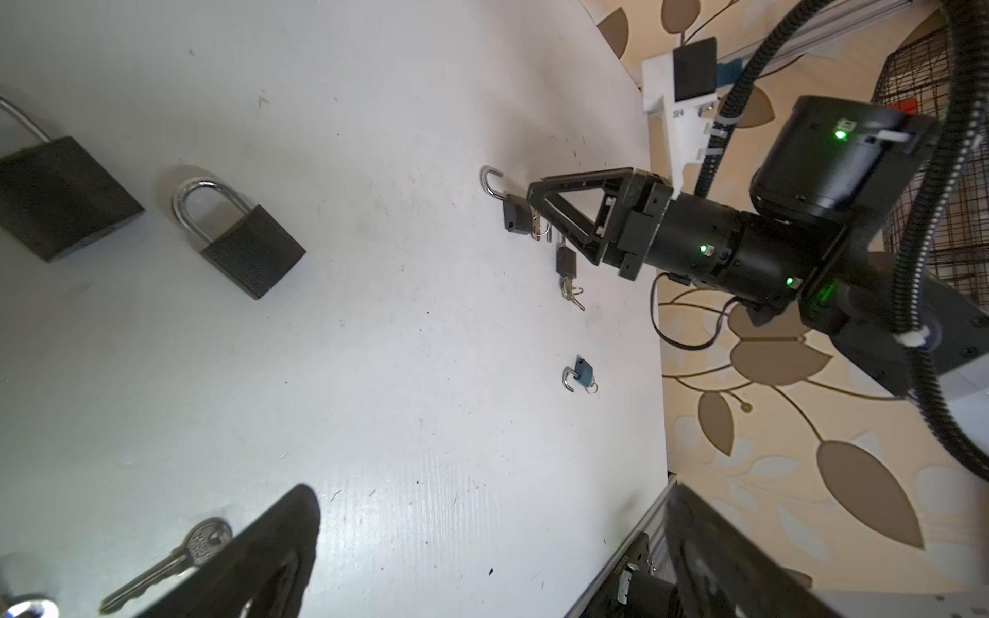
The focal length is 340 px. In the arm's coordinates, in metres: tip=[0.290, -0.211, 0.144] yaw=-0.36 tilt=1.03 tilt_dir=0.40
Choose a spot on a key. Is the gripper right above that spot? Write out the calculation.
Key: pixel (211, 535)
Spot straight below the gripper: (292, 445)
Offset right in the image ≈ -0.030 m
Offset up in the image ≈ -0.031 m
Image right, in the arm's axes = (cos(yaw), sin(yaw)) = (cos(-0.36), sin(-0.36)) = (0.936, -0.352)
Image up, in the arm's axes = (-sin(yaw), cos(yaw)) = (0.352, 0.936)
Move = offset right × image right + offset up × image up = -0.030 × (0.936, -0.352) + (-0.031) × (0.352, 0.936) = (-0.039, -0.018) m
Target = tip + move = (0.290, -0.211) + (-0.039, -0.018) = (0.251, -0.229) m
Distance to move = √((-0.039)² + (-0.018)²) = 0.043 m
Lined up (within 0.02 m)? 0.043 ≥ 0.02, so no
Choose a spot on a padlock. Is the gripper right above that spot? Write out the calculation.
Padlock: pixel (255, 252)
Spot straight below the gripper: (292, 445)
Offset right in the image ≈ -0.029 m
Offset up in the image ≈ 0.085 m
Image right, in the arm's axes = (cos(yaw), sin(yaw)) = (cos(-0.36), sin(-0.36)) = (0.936, -0.352)
Image up, in the arm's axes = (-sin(yaw), cos(yaw)) = (0.352, 0.936)
Move = offset right × image right + offset up × image up = -0.029 × (0.936, -0.352) + 0.085 × (0.352, 0.936) = (0.003, 0.090) m
Target = tip + move = (0.290, -0.211) + (0.003, 0.090) = (0.293, -0.121) m
Distance to move = √(0.003² + 0.090²) = 0.090 m
Lined up (within 0.02 m)? 0.090 ≥ 0.02, so no
